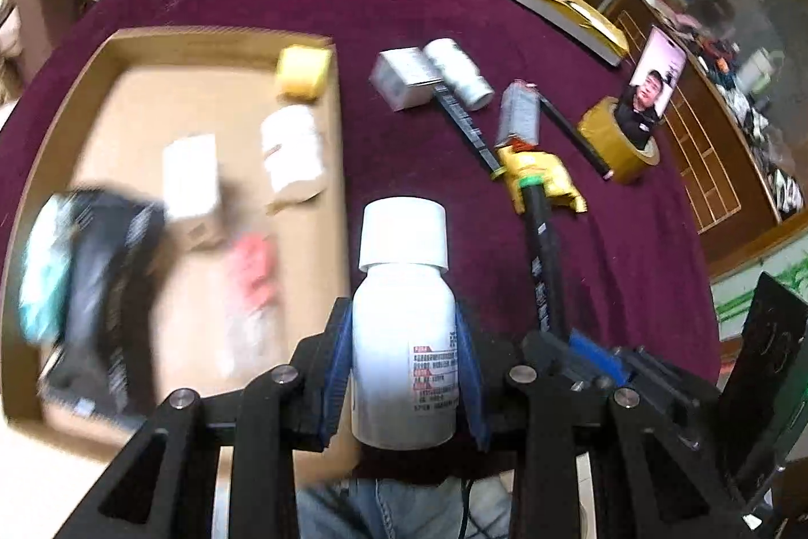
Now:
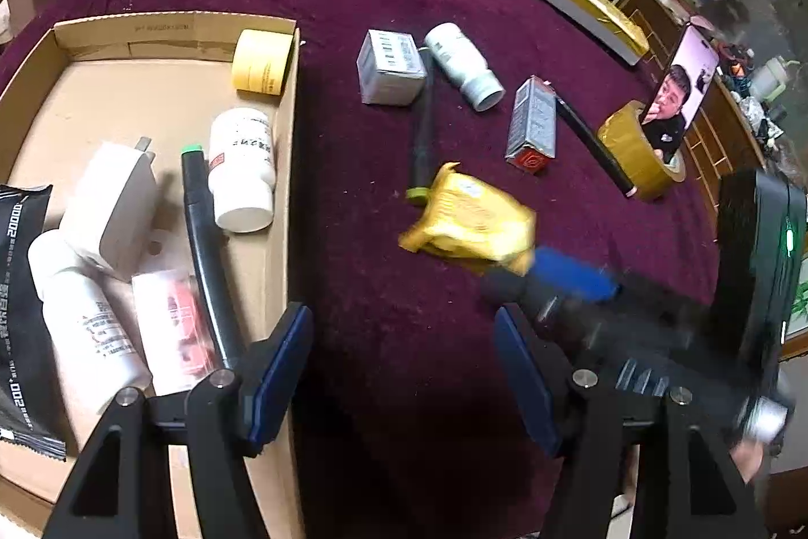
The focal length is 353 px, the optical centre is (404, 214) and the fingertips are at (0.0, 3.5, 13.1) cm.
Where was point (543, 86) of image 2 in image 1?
[526, 87]
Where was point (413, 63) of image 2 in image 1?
[429, 74]
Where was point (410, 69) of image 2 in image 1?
[429, 79]
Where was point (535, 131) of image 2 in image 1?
[520, 124]
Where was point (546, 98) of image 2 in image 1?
[529, 98]
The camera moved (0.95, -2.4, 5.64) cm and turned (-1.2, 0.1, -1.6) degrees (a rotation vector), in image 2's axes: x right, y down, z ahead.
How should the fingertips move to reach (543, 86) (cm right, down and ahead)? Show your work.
Match in image 1: (526, 87)
Lens distortion: too large to triangulate
Depth by eye ~ 28.6 cm
Right of the camera ~ 12.6 cm
Down from the camera ~ -11.6 cm
From the fingertips = (right, down, depth) - fingertips = (12.6, -11.6, 28.6) - (0.0, 3.5, 13.1) = (12.6, -15.1, 15.5) cm
Between the fingers? no
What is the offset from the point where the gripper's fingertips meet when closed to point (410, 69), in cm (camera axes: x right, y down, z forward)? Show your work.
Match in image 1: (429, 79)
Lens distortion: too large to triangulate
Depth by eye ~ 21.9 cm
Right of the camera ~ 0.4 cm
Down from the camera ~ -9.6 cm
From the fingertips = (right, down, depth) - fingertips = (0.4, -9.6, 21.9) - (0.0, 3.5, 13.1) = (0.4, -13.1, 8.8) cm
Between the fingers? no
